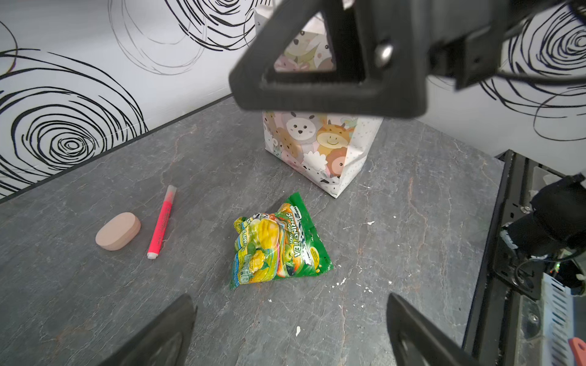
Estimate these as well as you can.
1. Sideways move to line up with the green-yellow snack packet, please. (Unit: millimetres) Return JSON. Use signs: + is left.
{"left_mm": 17}
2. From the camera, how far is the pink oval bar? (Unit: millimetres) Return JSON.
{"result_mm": 327}
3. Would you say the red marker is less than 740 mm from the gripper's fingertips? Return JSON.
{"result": true}
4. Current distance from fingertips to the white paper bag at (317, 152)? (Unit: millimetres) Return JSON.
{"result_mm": 295}
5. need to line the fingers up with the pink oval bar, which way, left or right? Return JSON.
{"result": "left"}
